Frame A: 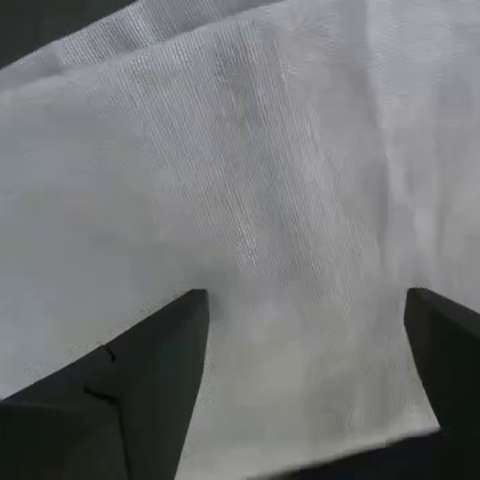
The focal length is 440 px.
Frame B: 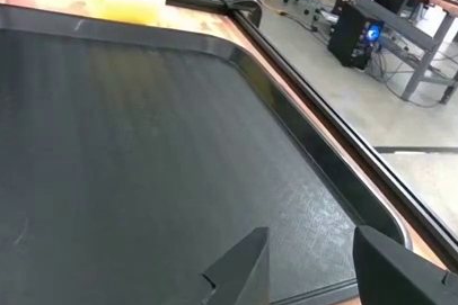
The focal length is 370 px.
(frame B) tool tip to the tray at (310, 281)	17.3cm
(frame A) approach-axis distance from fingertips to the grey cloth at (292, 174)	0.9cm
